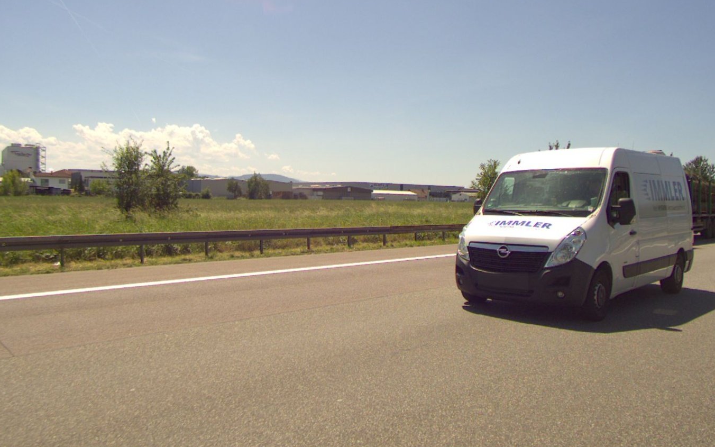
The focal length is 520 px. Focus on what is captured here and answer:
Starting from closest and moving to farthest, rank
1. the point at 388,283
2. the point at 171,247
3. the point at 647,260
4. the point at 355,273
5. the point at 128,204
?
the point at 647,260
the point at 388,283
the point at 355,273
the point at 171,247
the point at 128,204

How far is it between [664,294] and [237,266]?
28.0 ft

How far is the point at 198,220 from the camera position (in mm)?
18554

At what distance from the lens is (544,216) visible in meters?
7.94

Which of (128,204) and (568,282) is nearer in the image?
(568,282)

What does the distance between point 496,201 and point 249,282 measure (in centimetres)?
467

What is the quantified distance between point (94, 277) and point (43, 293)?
4.79ft

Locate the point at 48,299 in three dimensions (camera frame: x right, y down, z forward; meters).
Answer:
(-4.82, 1.15, 7.72)

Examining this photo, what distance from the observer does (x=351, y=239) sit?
21.6 metres

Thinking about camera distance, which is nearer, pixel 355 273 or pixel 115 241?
pixel 355 273

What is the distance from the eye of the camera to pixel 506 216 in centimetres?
836

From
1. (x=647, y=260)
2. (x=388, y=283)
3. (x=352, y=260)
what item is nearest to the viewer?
(x=647, y=260)

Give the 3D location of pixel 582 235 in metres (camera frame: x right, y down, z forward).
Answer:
(2.97, 0.14, 7.43)

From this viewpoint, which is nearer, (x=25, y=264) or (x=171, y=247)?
(x=25, y=264)

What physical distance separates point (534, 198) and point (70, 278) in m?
8.79

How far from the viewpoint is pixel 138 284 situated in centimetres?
933

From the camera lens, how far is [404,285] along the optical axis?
10.1 m

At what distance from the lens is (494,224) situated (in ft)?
27.1

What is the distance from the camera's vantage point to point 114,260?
12742 mm

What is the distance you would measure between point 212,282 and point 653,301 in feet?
24.6

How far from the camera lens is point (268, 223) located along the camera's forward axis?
64.9ft

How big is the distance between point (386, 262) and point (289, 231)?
4119 millimetres

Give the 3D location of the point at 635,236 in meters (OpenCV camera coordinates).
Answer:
(4.05, 0.18, 8.29)
